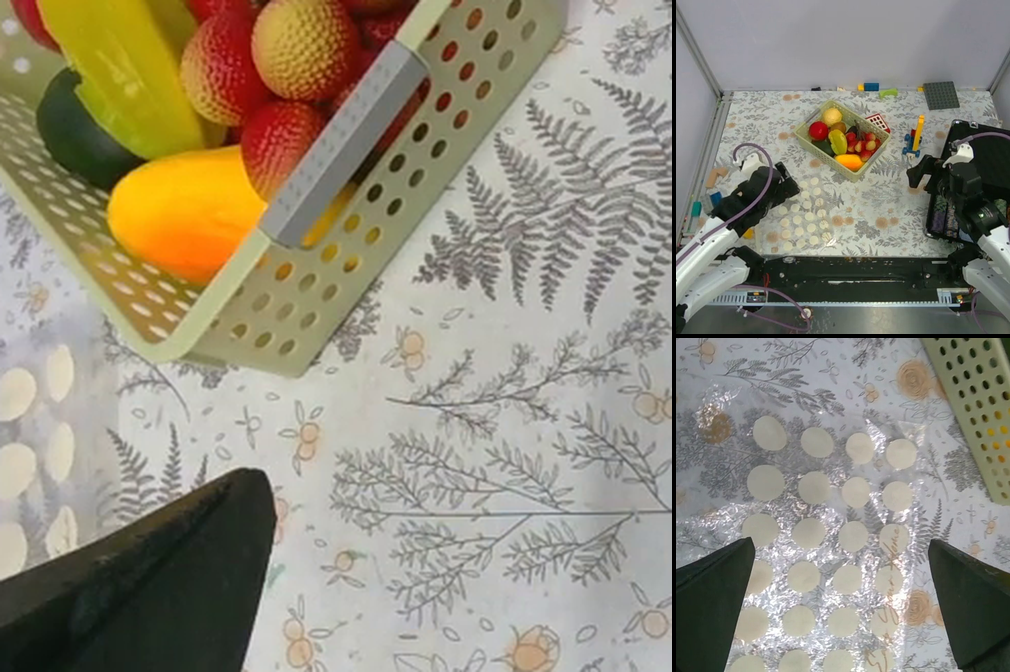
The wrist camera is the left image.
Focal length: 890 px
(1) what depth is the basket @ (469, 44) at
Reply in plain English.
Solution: It's roughly 32.5 centimetres from the lens.
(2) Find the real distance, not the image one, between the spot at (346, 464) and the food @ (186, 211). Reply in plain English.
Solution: I get 12.2 centimetres.
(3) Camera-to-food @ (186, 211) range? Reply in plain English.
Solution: Maybe 37.9 centimetres.
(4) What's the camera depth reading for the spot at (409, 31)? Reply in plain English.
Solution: About 30.4 centimetres.
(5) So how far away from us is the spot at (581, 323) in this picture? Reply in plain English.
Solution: About 33.0 centimetres.
